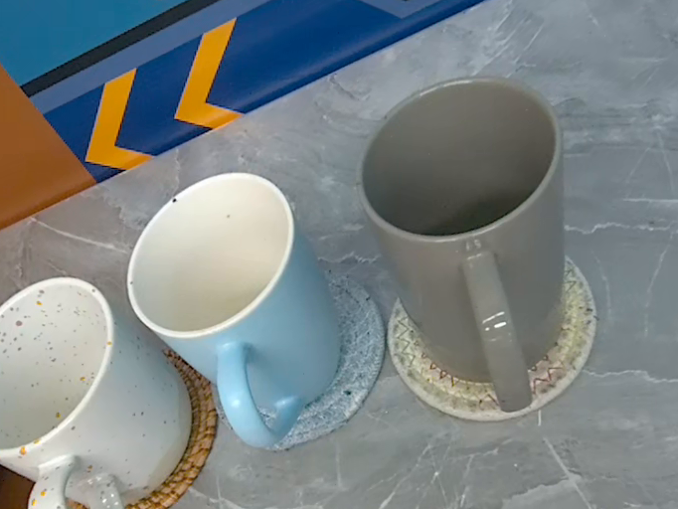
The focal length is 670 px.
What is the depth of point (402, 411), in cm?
35.5
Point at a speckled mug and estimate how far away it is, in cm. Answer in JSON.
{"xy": [42, 362], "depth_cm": 37.1}
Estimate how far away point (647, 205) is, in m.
0.36
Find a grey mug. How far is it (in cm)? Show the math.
Location: (466, 147)
Edges: (380, 244), (563, 244)
Size in pixels = 563 - 380 = 183 px
Physical size ≈ 7.4 cm
Depth = focal length · physical size / size in pixels = 670 · 7.4 / 183 = 27.1 cm
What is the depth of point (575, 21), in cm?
44.2
